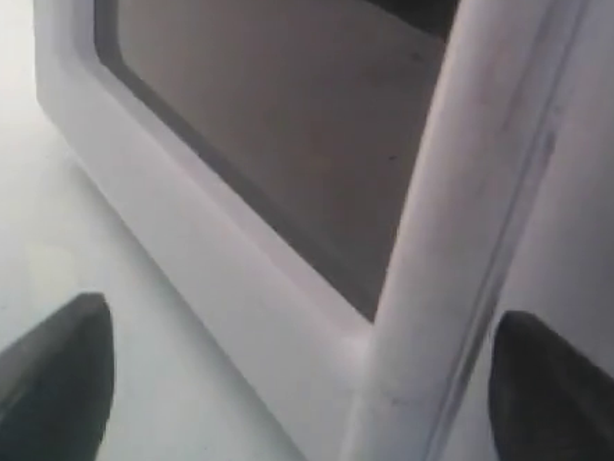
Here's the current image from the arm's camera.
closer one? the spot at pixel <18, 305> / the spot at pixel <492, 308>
The spot at pixel <492, 308> is the nearer one.
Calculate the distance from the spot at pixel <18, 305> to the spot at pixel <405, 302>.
It's about 23.3 cm.
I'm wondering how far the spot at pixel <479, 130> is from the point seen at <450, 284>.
3.3 cm
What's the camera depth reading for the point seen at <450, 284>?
Depth: 13.5 cm.
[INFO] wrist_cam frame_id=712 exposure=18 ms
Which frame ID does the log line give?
Frame ID 712
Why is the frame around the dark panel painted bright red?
The frame isn't red; it's white or pale grey.
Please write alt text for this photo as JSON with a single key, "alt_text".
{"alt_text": "Blurry, tilted close-up of a pale frame around a dark recessed area, with dark gripper fingers at the lower corners"}
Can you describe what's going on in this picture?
This is a blurry close-up of a white or pale grey frame around a dark, greyish-brown recessed area, seen at a tilt. Behind it at the left is a plain pale surface. Two dark, out-of-focus shapes, probably the gripper's fingers, poke in at the lower left and lower right.
